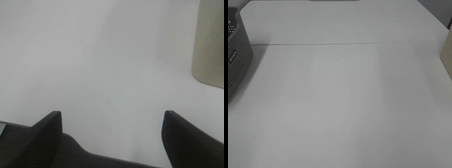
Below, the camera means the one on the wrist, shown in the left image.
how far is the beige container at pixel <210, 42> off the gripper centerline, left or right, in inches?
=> Right by 7 in
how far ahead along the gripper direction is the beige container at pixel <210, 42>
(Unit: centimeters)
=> 21 cm
